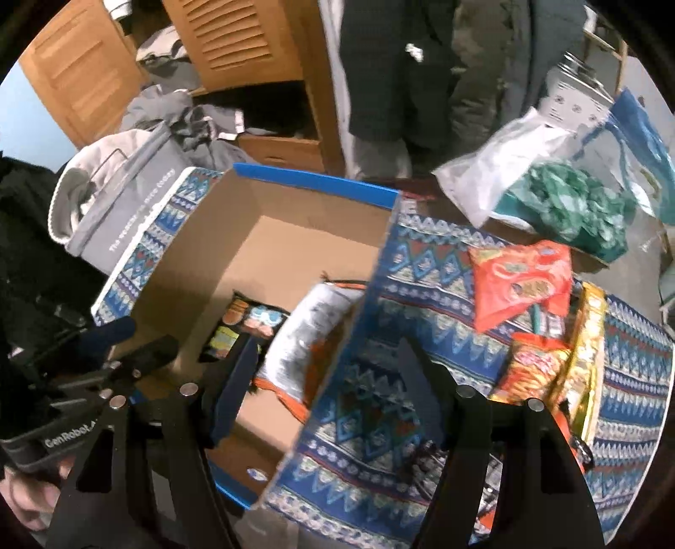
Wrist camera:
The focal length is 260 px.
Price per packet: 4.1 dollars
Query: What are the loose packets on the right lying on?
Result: A blue patterned cloth
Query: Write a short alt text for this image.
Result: A black gripper above an open box and colourful packets in a cluttered room.
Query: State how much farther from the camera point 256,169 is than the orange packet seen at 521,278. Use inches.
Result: The gap is 2.1 inches.
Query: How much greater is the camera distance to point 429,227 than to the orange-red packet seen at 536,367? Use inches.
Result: Point 429,227 is farther by 5.2 inches.
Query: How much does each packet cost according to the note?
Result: Each packet costs 4.1 dollars.
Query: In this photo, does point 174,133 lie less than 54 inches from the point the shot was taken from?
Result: yes
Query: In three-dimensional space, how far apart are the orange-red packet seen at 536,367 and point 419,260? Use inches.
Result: Estimated: 7.5 inches.
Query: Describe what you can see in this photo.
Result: A black gripper reaches over an open cardboard box with a couple of packets inside it. To the right, more brightly coloured packets lie on a blue patterned cloth, near some plastic bags. Clothes hang in the background, and a wooden cabinet with open doors holds more fabric.
